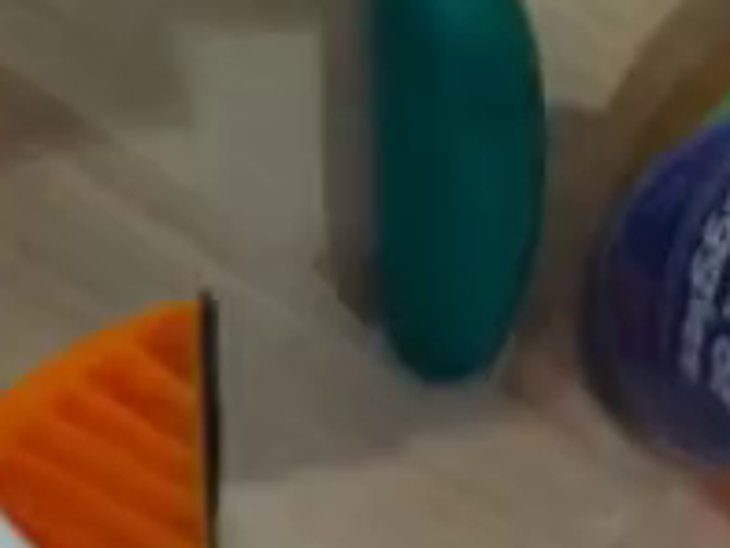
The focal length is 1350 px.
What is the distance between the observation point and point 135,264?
20.7cm

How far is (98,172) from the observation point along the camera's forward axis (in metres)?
0.203

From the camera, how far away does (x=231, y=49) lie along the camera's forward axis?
207 millimetres

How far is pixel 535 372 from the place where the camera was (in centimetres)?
24.7

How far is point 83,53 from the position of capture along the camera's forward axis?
198 mm

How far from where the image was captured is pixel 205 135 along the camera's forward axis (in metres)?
0.208

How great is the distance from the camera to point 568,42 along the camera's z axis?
0.232 m

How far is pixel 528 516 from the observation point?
25.2 centimetres

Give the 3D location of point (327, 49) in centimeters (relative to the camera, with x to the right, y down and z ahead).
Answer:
(-0.6, -3.5, 21.4)

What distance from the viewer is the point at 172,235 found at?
209 millimetres
